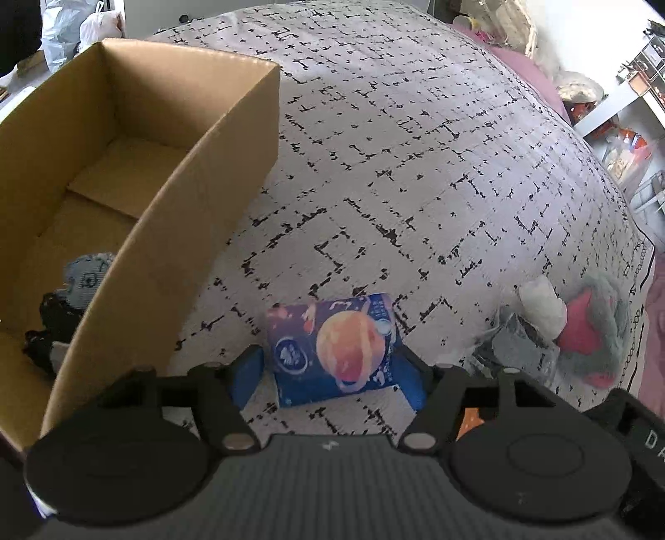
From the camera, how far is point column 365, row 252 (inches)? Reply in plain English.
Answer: In this image, the depth of point column 365, row 252 is roughly 7.9in.
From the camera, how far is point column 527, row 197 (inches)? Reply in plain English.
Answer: In this image, the depth of point column 527, row 197 is roughly 10.3in.
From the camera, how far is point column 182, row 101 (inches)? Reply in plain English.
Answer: In this image, the depth of point column 182, row 101 is roughly 6.2in.
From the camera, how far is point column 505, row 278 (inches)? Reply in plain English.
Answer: In this image, the depth of point column 505, row 278 is roughly 8.5in.
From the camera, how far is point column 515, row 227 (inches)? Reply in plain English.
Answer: In this image, the depth of point column 515, row 227 is roughly 9.4in.
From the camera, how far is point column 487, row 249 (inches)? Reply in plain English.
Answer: In this image, the depth of point column 487, row 249 is roughly 8.7in.
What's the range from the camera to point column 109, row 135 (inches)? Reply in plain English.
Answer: From the lens, point column 109, row 135 is about 7.3in away.
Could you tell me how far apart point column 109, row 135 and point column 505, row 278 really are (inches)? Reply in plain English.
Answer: As the crow flies, point column 109, row 135 to point column 505, row 278 is 13.4in.
